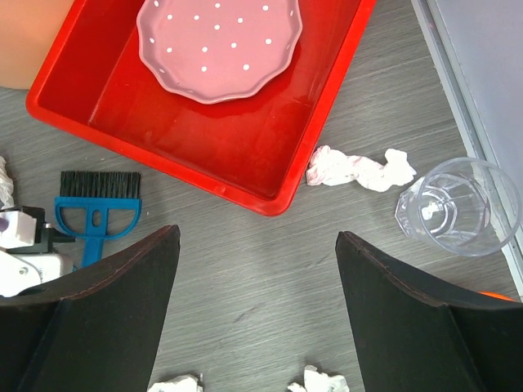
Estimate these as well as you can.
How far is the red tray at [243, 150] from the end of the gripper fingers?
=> Estimated at 9.3 in.
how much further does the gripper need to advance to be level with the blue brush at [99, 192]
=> Around 6.6 in forward.
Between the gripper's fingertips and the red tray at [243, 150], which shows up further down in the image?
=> The gripper's fingertips are further down in the image.
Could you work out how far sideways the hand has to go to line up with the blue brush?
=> Approximately 7.7 in left.
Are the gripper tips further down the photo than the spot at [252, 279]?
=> No.
